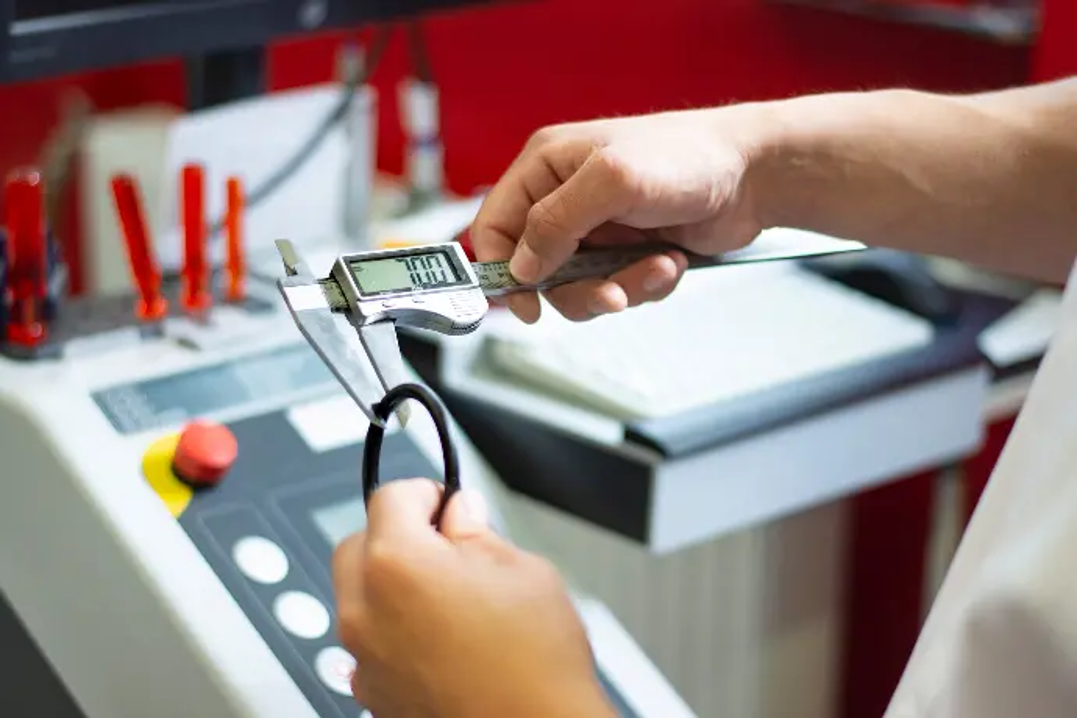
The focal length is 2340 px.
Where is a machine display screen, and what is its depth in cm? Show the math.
Position in the image: (213, 387)
Edge pixels: (103, 409), (322, 366)
Size in the image = √((322 - 103)² + (409 - 366)²) = 223 px
Physical size ≈ 15.0 cm
Depth = focal length · physical size / size in the image = 2340 · 15.0 / 223 = 157.4 cm
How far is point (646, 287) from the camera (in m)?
1.507
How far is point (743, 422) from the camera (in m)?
1.678
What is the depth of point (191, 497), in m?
1.495
